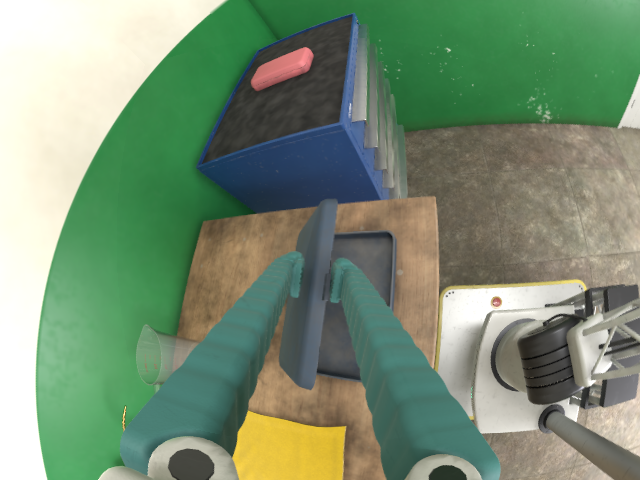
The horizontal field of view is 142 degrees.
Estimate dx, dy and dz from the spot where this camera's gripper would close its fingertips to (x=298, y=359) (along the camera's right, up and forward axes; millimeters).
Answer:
(-21, -95, -24)

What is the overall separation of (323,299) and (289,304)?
0.440 ft

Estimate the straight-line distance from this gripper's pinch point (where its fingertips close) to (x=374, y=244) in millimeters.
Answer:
182

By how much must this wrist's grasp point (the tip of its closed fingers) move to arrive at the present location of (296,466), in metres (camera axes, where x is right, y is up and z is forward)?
(-0.039, -0.369, 0.042)

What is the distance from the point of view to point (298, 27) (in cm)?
97.9

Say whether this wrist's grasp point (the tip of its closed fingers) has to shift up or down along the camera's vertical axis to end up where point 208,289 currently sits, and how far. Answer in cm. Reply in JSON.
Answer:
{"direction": "down", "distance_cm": 8.1}

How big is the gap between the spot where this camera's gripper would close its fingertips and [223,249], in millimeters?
402

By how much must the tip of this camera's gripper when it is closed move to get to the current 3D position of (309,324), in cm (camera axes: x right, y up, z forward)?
(-0.8, -5.4, -1.7)

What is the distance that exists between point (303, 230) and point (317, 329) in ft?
0.62

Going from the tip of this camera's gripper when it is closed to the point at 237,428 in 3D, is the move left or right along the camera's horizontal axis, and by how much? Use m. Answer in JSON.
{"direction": "left", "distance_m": 0.026}

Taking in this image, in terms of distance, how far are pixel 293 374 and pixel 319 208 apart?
0.22 m

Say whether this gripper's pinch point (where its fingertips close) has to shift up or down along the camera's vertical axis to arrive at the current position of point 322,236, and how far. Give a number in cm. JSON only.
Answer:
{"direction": "up", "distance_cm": 4.6}

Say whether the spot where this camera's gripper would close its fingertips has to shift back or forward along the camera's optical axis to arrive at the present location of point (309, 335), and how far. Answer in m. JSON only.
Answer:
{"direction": "back", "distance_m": 0.021}

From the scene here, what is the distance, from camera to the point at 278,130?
0.58 meters

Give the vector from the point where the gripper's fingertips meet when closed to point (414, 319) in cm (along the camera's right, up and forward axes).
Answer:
(15.2, -8.2, 7.4)

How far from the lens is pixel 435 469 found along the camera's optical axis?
0.04 m

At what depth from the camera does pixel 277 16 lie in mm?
919

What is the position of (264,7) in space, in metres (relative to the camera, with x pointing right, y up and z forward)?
(-0.266, 1.116, 0.868)

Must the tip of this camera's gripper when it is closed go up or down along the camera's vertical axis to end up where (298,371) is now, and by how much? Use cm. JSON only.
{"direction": "down", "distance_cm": 10.7}

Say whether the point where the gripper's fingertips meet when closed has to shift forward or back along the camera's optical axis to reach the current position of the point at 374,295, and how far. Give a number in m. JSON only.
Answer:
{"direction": "back", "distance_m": 0.106}
